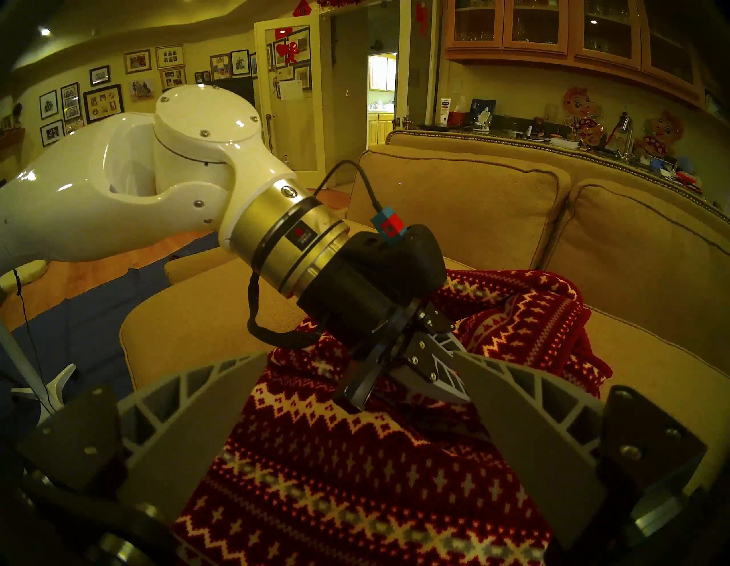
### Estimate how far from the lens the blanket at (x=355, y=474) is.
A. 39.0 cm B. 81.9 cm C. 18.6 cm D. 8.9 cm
C.

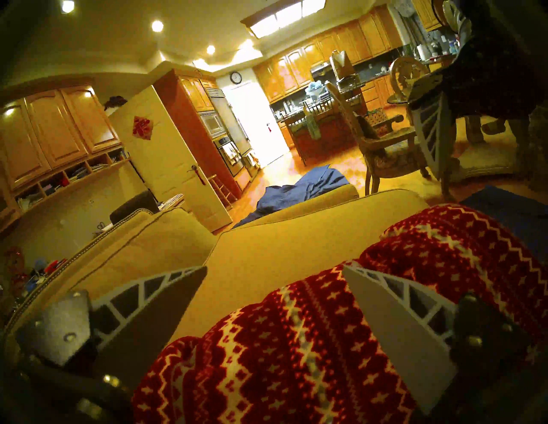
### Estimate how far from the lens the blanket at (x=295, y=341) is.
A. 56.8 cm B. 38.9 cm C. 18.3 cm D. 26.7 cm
C.

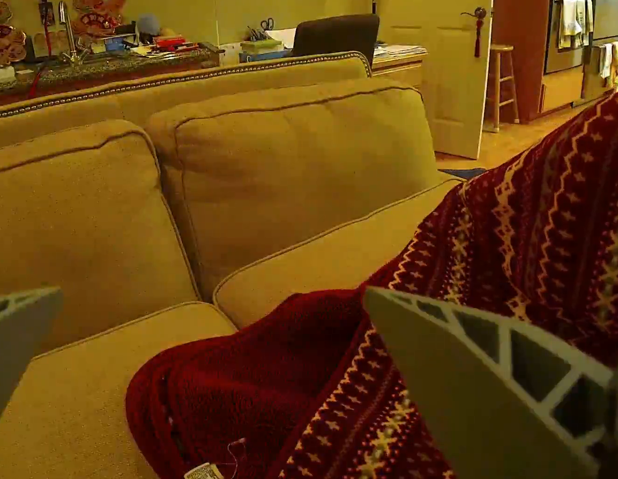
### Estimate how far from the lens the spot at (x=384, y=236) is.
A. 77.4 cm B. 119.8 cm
A.

